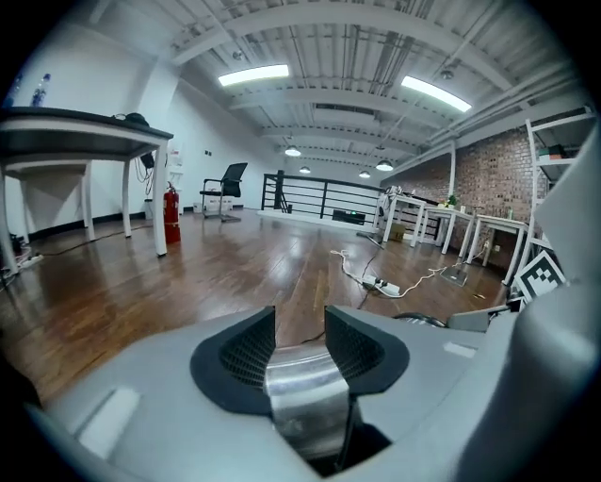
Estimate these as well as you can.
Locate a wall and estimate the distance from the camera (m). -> (211, 140), 2.48 m
